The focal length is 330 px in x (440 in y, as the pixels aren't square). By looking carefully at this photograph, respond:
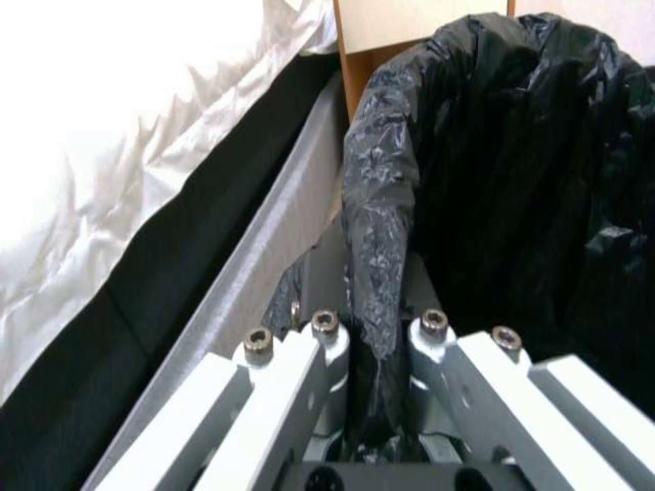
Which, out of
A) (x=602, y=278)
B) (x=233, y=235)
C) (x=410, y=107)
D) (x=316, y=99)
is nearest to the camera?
(x=410, y=107)

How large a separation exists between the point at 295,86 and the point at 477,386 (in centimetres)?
79.0

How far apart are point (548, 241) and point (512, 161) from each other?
48 millimetres

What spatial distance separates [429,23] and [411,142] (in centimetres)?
73.3

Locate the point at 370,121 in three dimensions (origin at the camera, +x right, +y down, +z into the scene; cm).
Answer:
(1.6, -3.4, 12.3)

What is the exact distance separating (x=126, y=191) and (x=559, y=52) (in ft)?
1.192

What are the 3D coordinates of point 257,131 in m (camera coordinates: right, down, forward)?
(-0.133, -0.160, 0.627)

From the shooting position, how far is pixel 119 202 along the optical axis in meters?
0.330

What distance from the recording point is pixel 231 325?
1.544 feet

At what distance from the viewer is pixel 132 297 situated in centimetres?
38.8

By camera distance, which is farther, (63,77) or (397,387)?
(63,77)

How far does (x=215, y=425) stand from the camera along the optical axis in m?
0.072

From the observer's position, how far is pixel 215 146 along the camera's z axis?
0.513 meters

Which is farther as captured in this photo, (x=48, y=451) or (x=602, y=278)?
(x=48, y=451)

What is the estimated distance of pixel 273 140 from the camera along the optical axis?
2.251ft

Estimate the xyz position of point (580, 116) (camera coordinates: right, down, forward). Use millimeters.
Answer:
(126, -48, 164)

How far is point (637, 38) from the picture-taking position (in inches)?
35.63

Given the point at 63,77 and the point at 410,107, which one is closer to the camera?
the point at 410,107

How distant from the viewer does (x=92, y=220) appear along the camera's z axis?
30.2cm

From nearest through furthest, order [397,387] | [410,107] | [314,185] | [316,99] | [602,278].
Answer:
1. [397,387]
2. [410,107]
3. [602,278]
4. [314,185]
5. [316,99]

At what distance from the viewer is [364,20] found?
2.531 feet

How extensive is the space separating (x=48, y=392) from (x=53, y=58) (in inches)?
9.04

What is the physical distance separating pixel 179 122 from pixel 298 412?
0.394 m
